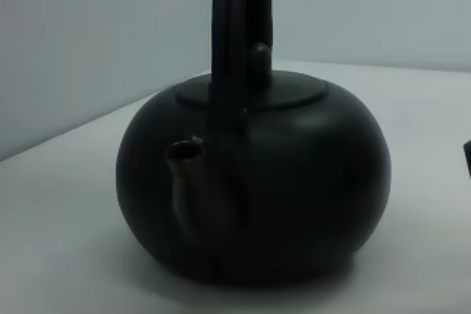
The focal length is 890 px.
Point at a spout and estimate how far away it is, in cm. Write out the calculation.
Location: (207, 210)
Edge pixels: (171, 205), (235, 189)
Size in the image = sqrt((235 - 171)**2 + (205 - 189)**2) = 66 px
Physical size ~ 2.9 cm
Distance = focal length * physical size / size in the image = 890 * 2.9 / 66 = 39.1 cm
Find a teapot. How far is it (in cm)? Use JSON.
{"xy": [253, 168], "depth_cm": 37.3}
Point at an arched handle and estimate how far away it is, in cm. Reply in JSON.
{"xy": [242, 28], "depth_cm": 37.3}
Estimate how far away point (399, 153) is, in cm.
59.5
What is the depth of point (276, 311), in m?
0.402
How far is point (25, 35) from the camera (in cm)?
63.1
